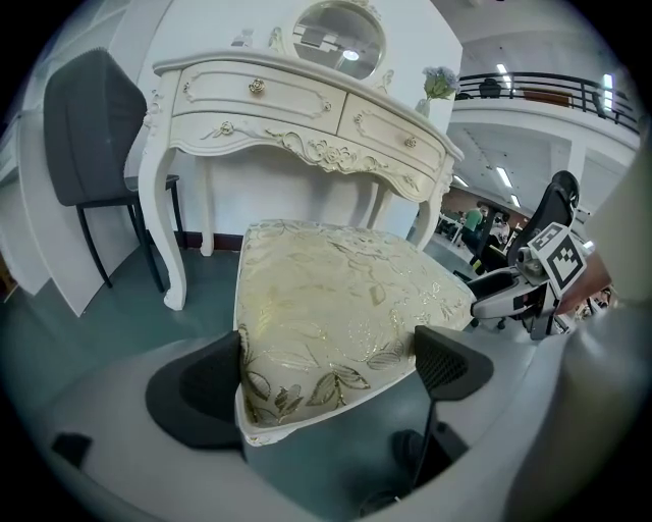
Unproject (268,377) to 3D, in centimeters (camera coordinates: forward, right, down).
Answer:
(6.0, -2.8, 5.5)

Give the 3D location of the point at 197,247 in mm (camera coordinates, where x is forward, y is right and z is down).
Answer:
(704, -728, -77)

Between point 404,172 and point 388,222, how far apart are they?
0.663 meters

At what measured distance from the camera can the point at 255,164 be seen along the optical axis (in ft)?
2.027

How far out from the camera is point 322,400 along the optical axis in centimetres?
6.1

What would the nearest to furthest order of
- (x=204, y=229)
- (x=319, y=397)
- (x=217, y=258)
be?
1. (x=319, y=397)
2. (x=204, y=229)
3. (x=217, y=258)

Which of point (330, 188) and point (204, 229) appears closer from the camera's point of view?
point (204, 229)

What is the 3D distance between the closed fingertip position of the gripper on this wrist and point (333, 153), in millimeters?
393

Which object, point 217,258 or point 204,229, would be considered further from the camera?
point 217,258

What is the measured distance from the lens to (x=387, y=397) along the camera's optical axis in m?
0.373

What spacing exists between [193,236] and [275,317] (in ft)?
3.044

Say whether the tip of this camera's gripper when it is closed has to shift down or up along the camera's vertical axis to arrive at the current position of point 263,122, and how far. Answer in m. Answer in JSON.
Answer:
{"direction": "up", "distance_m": 0.353}

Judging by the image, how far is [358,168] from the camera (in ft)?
1.221

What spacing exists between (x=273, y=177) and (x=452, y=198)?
641.2 cm

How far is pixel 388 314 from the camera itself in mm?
99

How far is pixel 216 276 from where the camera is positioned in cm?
61.3

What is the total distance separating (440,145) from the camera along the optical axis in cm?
36.5

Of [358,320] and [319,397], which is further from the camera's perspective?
[358,320]

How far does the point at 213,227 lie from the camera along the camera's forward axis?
693 millimetres

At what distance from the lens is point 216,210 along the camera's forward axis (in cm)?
66.6

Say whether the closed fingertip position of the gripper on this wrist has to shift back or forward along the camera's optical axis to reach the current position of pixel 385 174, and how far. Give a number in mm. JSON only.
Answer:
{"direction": "forward", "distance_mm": 285}

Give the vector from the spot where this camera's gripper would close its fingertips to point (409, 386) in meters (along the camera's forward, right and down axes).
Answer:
(0.301, 0.271, 0.383)

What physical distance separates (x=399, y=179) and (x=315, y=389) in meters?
0.511

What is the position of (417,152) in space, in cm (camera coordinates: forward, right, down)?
(36.5, 26.3, -32.3)

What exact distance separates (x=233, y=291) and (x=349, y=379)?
661 millimetres

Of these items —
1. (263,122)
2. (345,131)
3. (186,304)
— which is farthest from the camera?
(186,304)

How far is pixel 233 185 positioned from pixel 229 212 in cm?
14.2
